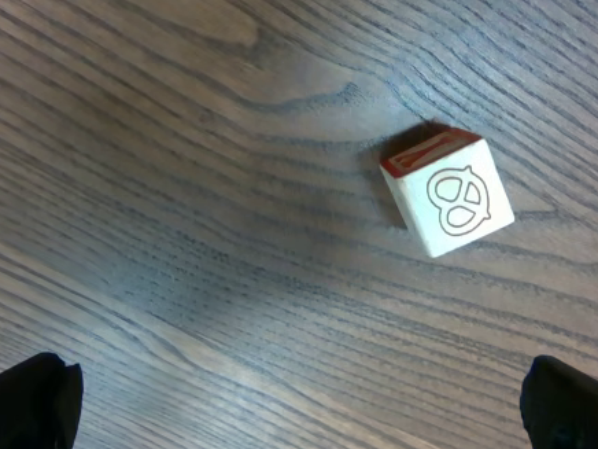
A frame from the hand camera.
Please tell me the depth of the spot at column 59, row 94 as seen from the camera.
The spot at column 59, row 94 sits about 0.16 metres away.
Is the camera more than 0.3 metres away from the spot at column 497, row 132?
No.
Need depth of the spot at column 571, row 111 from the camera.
The depth is 0.16 metres.
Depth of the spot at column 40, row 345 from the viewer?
Somewhere near 0.19 metres.
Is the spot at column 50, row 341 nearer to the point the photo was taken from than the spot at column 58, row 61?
No.
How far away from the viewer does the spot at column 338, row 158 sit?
It's roughly 0.17 metres from the lens.
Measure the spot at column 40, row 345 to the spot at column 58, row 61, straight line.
Around 0.12 metres, point to point.
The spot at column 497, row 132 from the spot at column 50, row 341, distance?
I get 0.20 metres.
